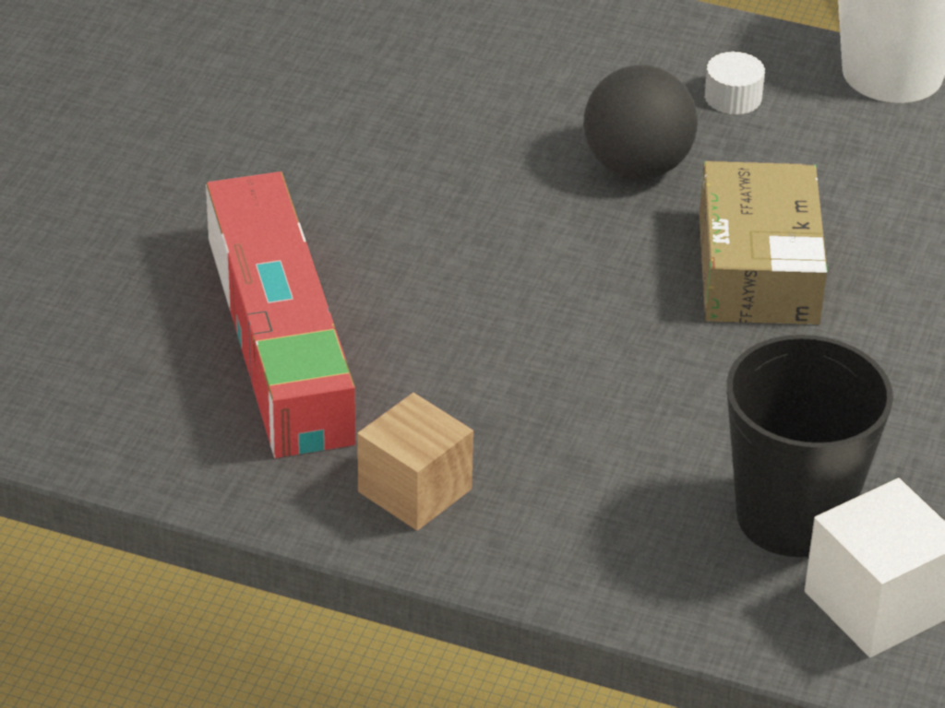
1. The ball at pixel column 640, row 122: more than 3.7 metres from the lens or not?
no
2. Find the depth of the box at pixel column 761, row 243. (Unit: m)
1.60 metres
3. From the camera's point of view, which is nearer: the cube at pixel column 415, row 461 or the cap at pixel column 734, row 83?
the cube
